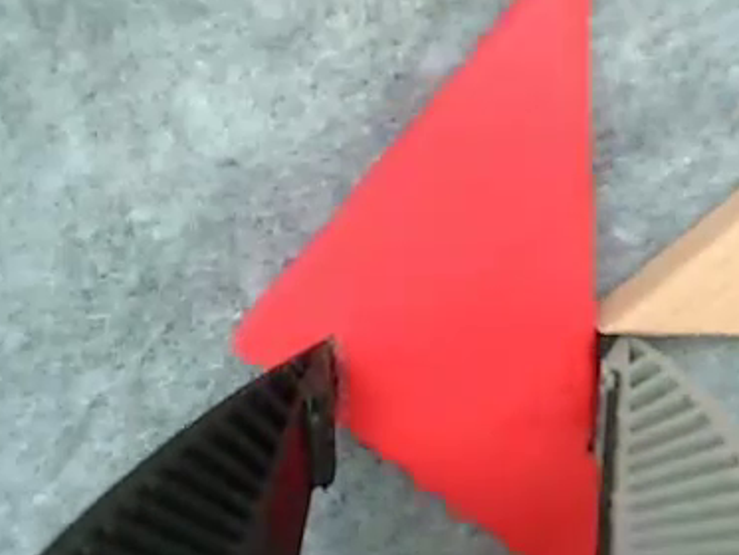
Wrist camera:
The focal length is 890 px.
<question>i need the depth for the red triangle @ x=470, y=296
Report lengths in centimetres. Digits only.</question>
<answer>11.6</answer>
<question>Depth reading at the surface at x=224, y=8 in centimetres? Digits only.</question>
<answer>10.8</answer>
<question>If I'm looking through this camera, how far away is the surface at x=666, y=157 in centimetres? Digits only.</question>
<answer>11.4</answer>
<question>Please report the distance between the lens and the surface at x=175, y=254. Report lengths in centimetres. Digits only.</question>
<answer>12.2</answer>
